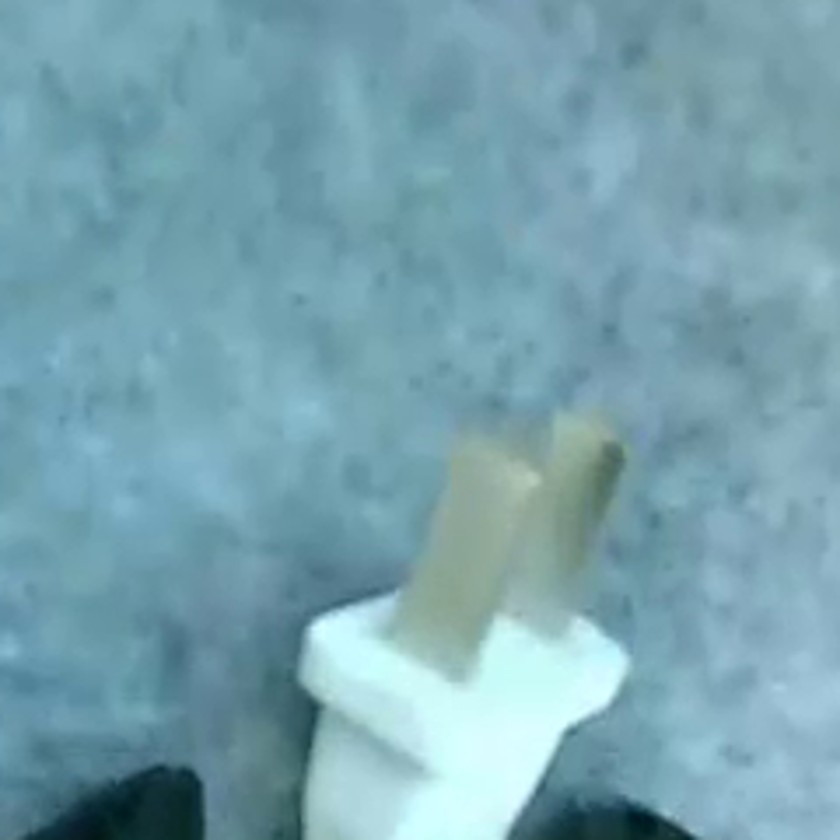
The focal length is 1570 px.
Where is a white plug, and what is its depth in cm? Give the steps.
Location: (449, 684)
Opposite edges: (301, 672), (520, 817)
Size in pixels = √((520 - 301)² + (817 - 672)²) = 263 px
Physical size ≈ 1.8 cm
Depth = focal length × physical size / size in pixels = 1570 × 1.8 / 263 = 10.7 cm
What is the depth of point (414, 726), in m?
0.099
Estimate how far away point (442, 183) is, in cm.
10.5
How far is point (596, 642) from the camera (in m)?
0.108
